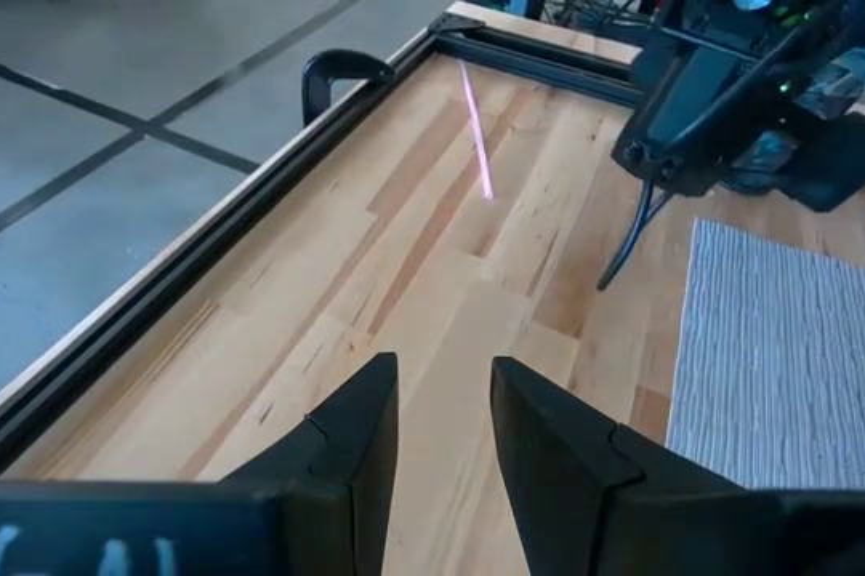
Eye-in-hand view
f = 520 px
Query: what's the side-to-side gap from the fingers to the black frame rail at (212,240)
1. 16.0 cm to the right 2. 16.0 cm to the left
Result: 2
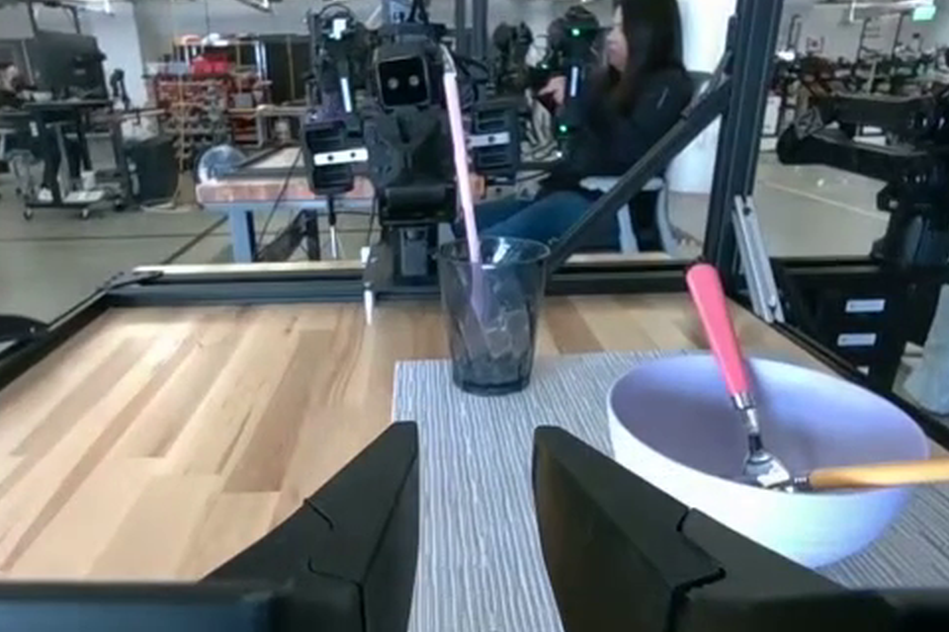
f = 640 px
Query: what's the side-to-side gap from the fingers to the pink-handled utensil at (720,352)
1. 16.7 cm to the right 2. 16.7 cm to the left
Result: 1
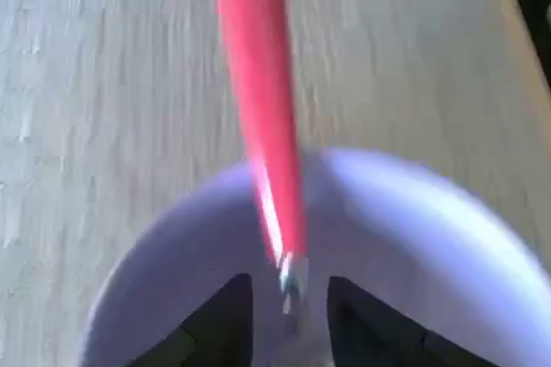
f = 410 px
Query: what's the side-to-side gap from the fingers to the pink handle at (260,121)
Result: 1.0 cm to the left.
